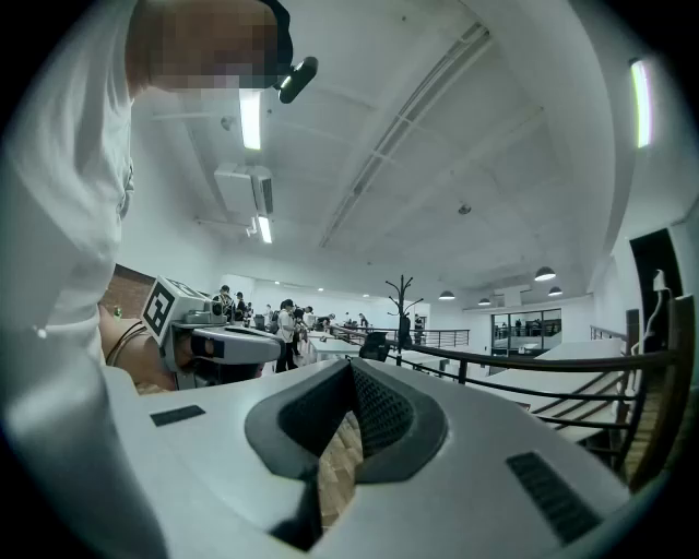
The distance between the lens and the point at (317, 241) is 4.94 metres.
Of the point at (462, 373) and the point at (312, 141), the more remote from the camera is the point at (312, 141).
The estimated depth of the point at (222, 189) from the camera is 1.87 metres.
The point at (255, 273) is at a depth of 4.60 metres.
